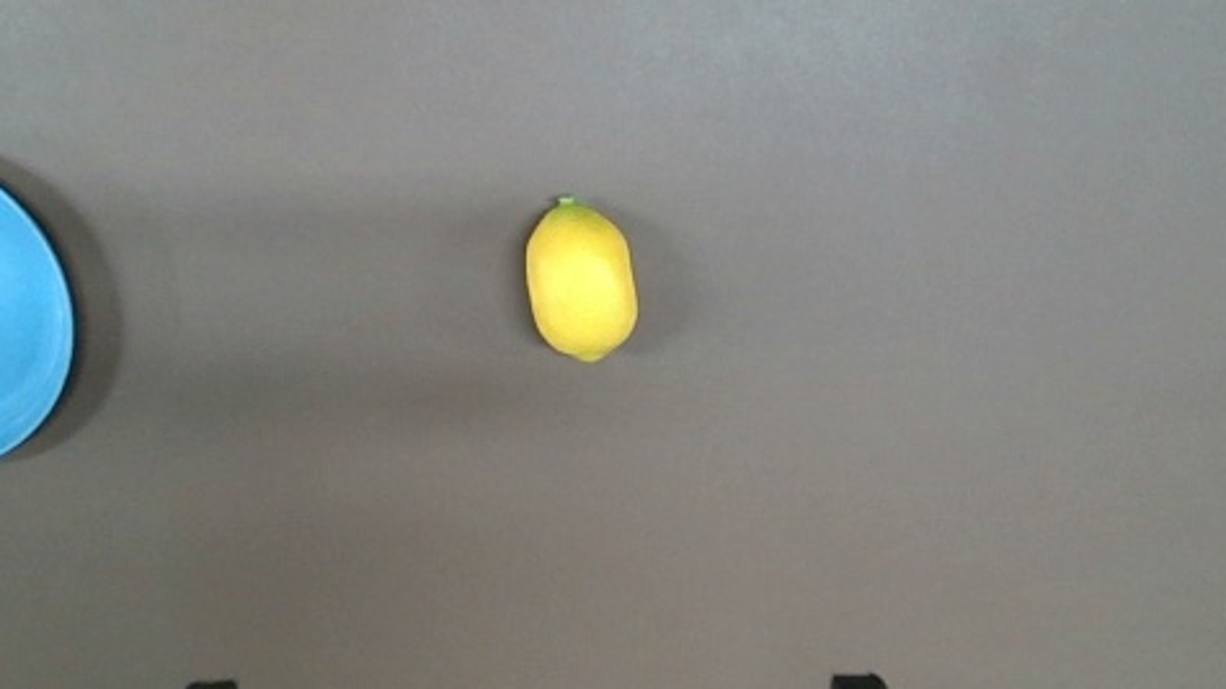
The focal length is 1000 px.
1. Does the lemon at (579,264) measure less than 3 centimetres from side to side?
No
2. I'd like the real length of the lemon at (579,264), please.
About 9 centimetres
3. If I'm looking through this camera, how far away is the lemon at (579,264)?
About 54 centimetres
